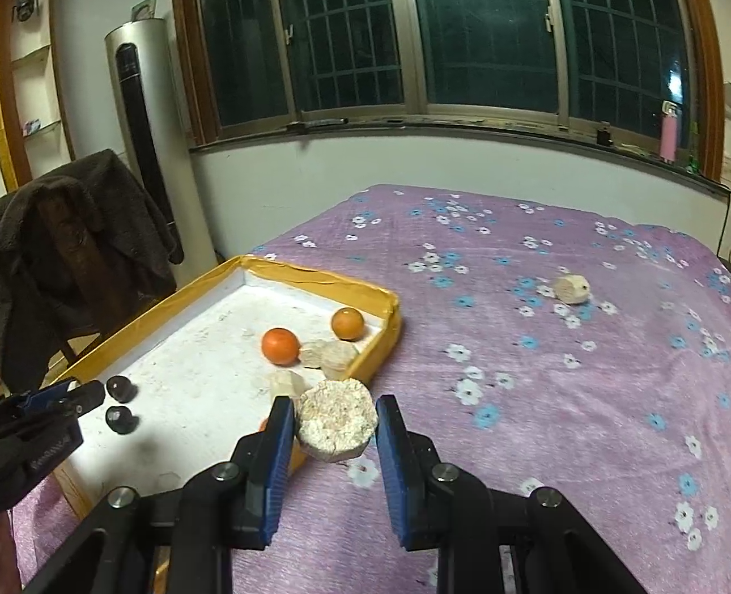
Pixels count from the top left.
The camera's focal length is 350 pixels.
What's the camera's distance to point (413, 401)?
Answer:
27 cm
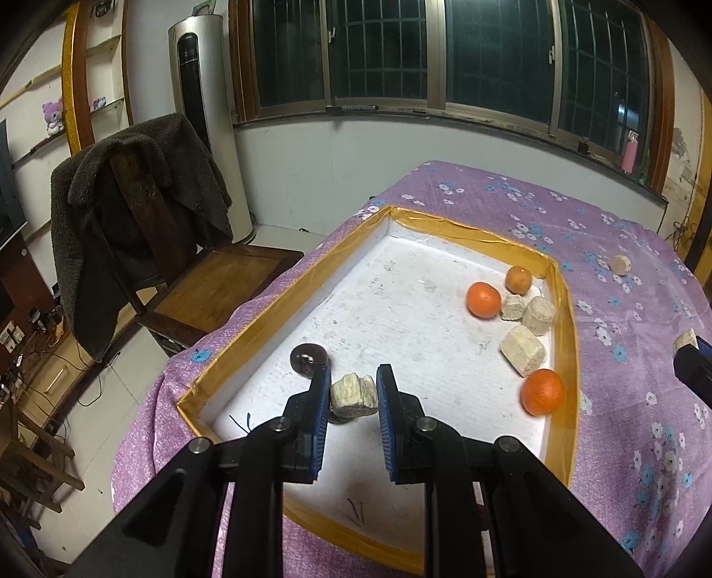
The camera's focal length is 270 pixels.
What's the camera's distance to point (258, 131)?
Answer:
149 cm
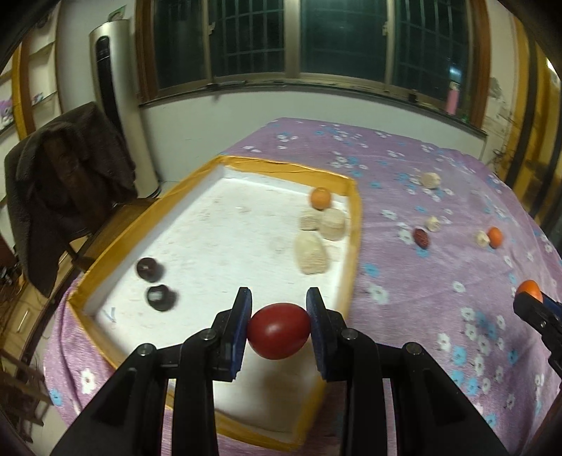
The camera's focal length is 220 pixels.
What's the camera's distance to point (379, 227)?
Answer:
27 cm
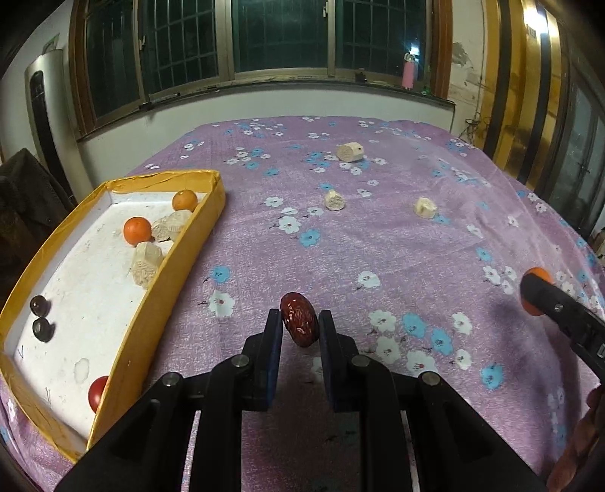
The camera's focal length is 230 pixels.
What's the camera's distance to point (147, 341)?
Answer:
12 cm
